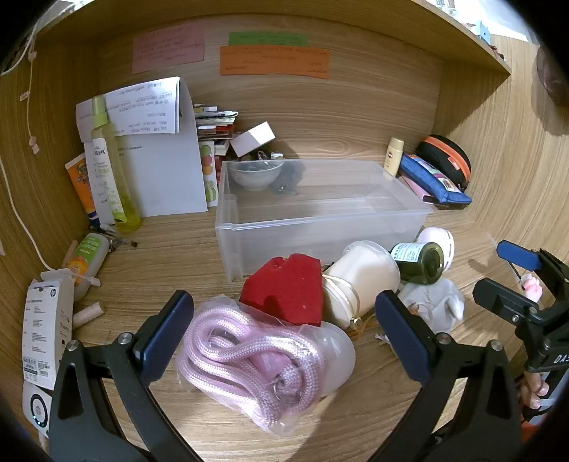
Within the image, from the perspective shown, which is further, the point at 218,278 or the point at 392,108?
the point at 392,108

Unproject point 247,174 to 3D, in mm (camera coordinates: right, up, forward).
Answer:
(-56, 85, 327)

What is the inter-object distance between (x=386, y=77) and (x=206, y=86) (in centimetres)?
37.6

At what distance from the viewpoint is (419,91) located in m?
0.37

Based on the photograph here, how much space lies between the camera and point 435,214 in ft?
1.18

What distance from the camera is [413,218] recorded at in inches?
9.33

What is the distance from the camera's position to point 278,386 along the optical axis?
0.10m

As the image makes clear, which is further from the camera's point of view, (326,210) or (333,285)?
(326,210)

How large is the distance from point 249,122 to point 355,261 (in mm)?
336

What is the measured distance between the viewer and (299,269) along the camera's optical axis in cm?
16.9

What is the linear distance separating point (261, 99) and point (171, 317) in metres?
0.40

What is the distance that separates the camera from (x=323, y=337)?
13.3cm

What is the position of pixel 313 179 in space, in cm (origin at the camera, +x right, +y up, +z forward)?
(4.8, 8.4, 35.2)

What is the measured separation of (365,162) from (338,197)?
0.08 meters

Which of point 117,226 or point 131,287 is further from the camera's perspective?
point 117,226

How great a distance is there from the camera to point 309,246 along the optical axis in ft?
0.76

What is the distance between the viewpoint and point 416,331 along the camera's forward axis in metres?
0.07
